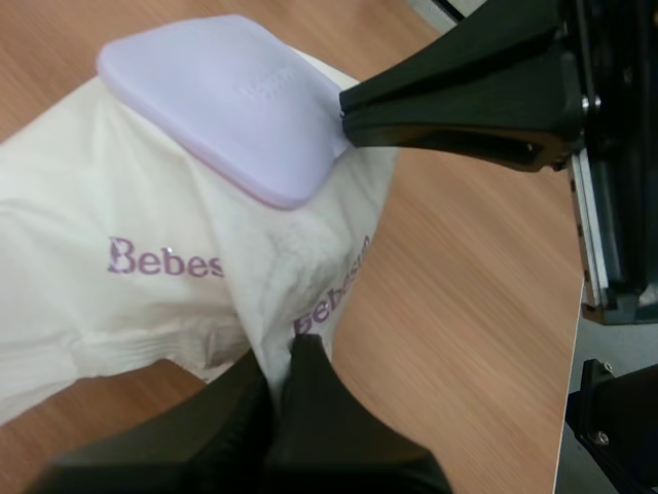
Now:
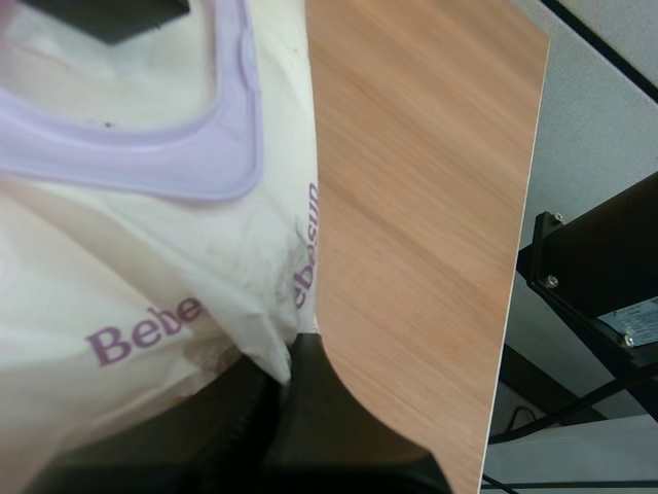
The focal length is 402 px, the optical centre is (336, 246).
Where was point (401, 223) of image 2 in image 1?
[457, 357]
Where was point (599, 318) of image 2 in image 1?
[653, 489]
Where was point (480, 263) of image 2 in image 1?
[530, 409]
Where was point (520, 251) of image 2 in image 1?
[569, 398]
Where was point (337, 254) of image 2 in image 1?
[398, 383]
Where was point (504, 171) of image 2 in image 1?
[553, 312]
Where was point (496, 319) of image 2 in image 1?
[544, 473]
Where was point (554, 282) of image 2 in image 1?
[605, 440]
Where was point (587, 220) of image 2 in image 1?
[640, 379]
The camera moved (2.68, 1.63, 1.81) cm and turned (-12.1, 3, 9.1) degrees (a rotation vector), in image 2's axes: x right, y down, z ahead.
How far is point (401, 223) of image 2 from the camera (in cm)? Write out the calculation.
Same point in image 1: (457, 357)
Lens distortion: small
With the camera's turn undone = (457, 357) rotated by (12.1, -3, -9.1) degrees = (440, 251)
Disparity in x = 440 - 401 = 39 px
Pixels from centre = 440 - 336 = 104 px
Depth = (focal length * move right - pixels from centre * move ahead) / disparity = (402 * 2.68 - 104 * 1.81) / 39 = (1077.36 - 188.24) / 39 = 889.12 / 39 = 22.8 cm
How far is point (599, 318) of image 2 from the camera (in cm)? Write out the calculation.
Same point in image 1: (653, 489)
Lens distortion: small
With the camera's turn undone = (653, 489) rotated by (12.1, -3, -9.1) degrees = (620, 335)
Disparity in x = 620 - 599 = 21 px
Pixels from centre = 620 - 336 = 284 px
Depth = (focal length * move right - pixels from centre * move ahead) / disparity = (402 * 2.68 - 284 * 1.81) / 21 = (1077.36 - 514.04) / 21 = 563.32 / 21 = 26.8 cm
